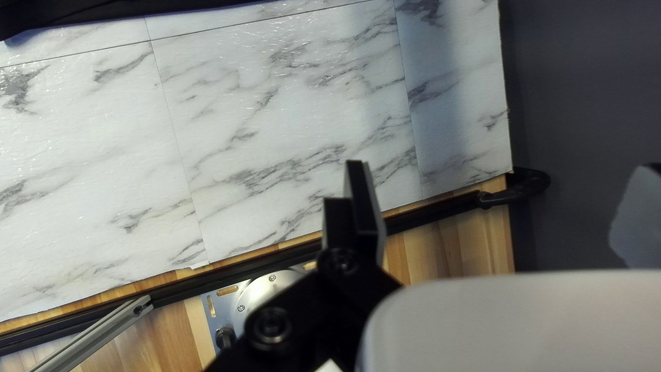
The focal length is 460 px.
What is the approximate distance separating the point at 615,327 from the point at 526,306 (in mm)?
12

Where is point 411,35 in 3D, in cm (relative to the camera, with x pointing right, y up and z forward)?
(10.5, 19.7, 60.8)

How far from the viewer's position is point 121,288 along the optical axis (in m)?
0.547

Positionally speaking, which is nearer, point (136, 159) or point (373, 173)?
point (136, 159)

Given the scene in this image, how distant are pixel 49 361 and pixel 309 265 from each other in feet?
1.018

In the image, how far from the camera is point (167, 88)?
519 millimetres

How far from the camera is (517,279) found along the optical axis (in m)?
0.083

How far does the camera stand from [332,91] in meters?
0.587

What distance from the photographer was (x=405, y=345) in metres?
0.072

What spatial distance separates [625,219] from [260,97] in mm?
459

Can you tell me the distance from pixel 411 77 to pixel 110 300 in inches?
18.64

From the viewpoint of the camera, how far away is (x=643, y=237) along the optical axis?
14.4 centimetres

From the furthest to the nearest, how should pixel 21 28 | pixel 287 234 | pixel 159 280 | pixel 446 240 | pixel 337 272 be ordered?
pixel 446 240
pixel 287 234
pixel 159 280
pixel 21 28
pixel 337 272

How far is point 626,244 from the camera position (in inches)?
5.99

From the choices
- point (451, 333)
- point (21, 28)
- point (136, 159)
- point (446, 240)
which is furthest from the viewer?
point (446, 240)

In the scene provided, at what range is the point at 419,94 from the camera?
63.0cm

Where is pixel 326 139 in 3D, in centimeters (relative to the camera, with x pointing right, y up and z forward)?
(-0.6, 6.0, 59.8)

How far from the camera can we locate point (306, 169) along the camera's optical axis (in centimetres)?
59.7

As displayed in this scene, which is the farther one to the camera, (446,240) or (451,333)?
(446,240)

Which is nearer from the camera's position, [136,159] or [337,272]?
[337,272]

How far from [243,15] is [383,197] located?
299 millimetres

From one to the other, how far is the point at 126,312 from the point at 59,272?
92 millimetres

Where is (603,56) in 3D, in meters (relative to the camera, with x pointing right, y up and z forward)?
(0.327, 0.155, 0.573)
